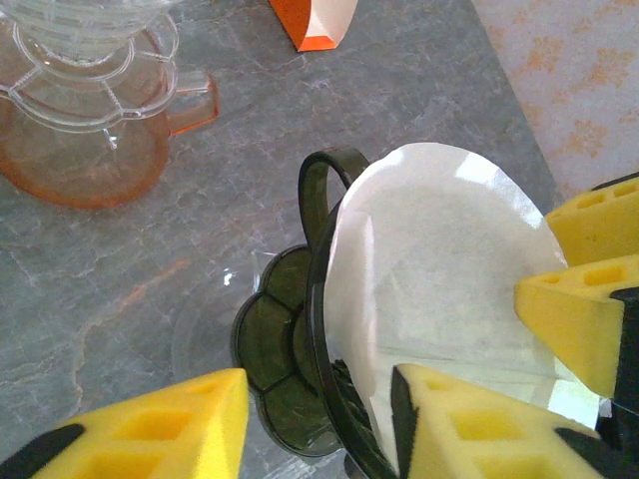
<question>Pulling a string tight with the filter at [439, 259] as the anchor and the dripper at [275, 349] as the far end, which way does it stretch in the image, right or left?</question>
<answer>left</answer>
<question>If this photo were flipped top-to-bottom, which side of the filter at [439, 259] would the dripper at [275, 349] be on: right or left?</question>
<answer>left</answer>
